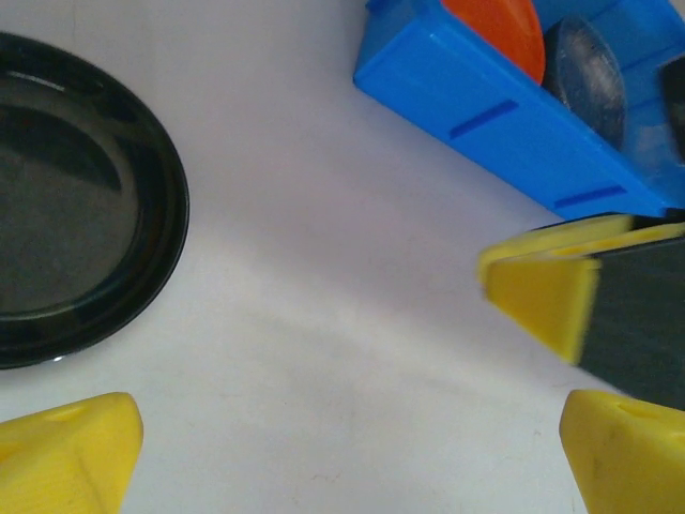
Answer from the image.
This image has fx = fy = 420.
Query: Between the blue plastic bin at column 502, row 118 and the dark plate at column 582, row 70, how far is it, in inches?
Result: roughly 9.8 inches
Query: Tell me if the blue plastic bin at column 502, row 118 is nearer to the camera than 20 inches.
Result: yes
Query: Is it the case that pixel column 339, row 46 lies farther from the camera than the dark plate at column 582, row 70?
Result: no
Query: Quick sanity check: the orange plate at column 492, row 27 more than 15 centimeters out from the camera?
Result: yes
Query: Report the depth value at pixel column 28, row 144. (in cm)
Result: roughly 19.3 centimeters
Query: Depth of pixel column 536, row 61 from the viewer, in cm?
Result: roughly 37.3 centimeters
